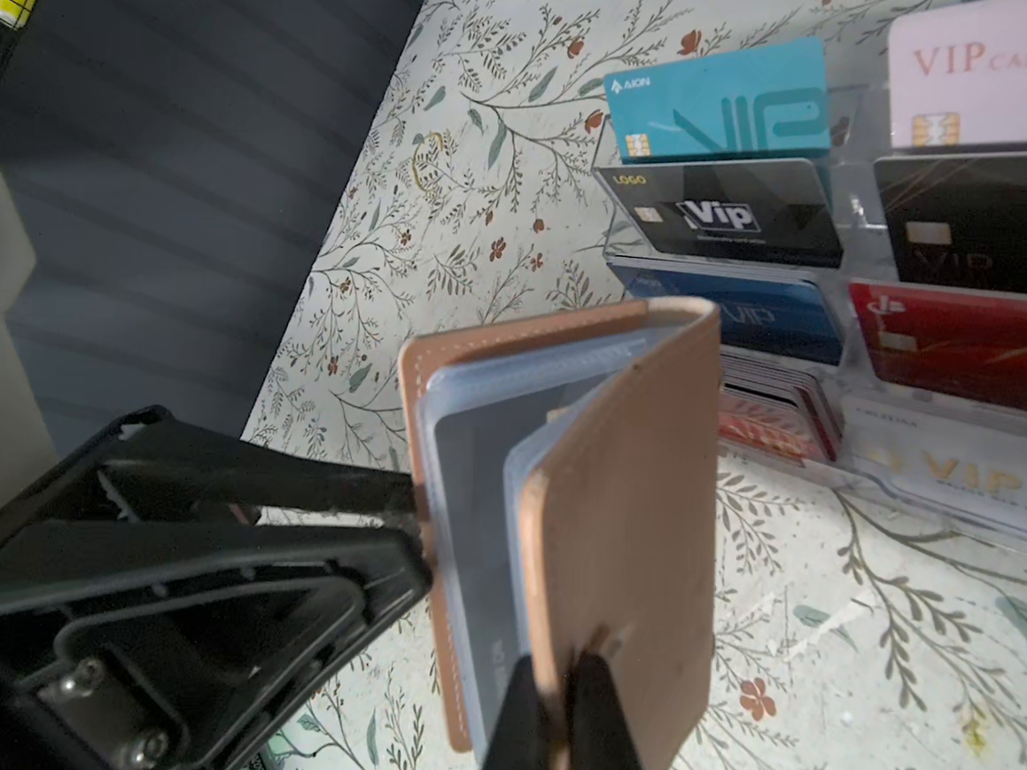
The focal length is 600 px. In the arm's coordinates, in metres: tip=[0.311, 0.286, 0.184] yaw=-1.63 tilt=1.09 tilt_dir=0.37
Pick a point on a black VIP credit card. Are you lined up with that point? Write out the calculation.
Black VIP credit card: pixel (734, 210)
Where the gripper would land if lowered straight down: (660, 685)
Gap right in the image ≈ 0.010 m
Gap up in the image ≈ 0.141 m
Image right, in the arm's axes = (cos(yaw), sin(yaw)) = (cos(-1.63), sin(-1.63)) = (-0.059, -0.998)
Image up, in the arm's axes = (-sin(yaw), cos(yaw)) = (0.998, -0.059)
Move = gap right × image right + gap up × image up = 0.010 × (-0.059, -0.998) + 0.141 × (0.998, -0.059) = (0.140, -0.018) m
Goal = tip + move = (0.311, 0.286) + (0.140, -0.018) = (0.451, 0.268) m
Length of the move = √(0.140² + (-0.018)²) = 0.141 m
Lined up (within 0.02 m)? 0.141 ≥ 0.02, so no
